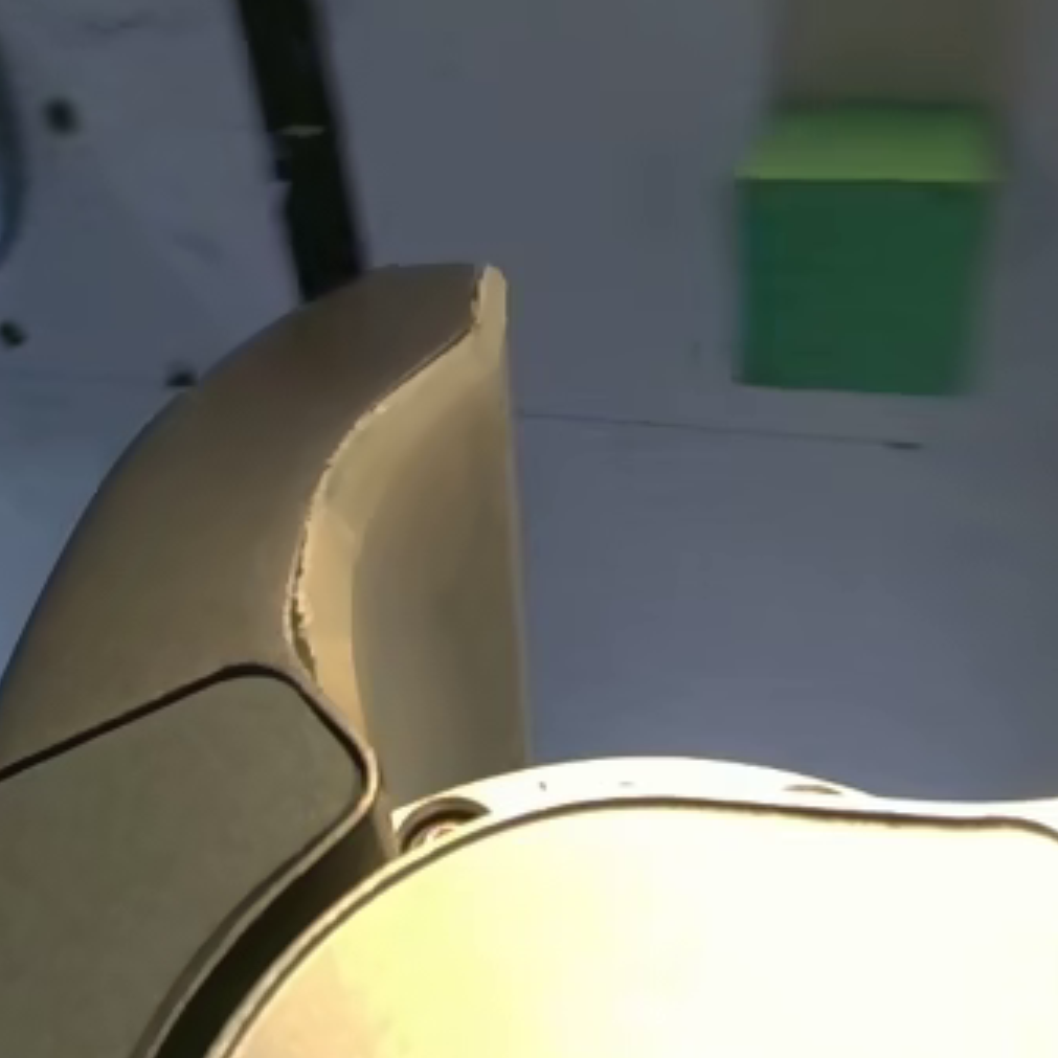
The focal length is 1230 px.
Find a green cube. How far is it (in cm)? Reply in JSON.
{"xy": [858, 196], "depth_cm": 19.5}
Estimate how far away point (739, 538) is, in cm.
28.6
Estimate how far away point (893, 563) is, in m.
0.276
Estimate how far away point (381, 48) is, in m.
0.252
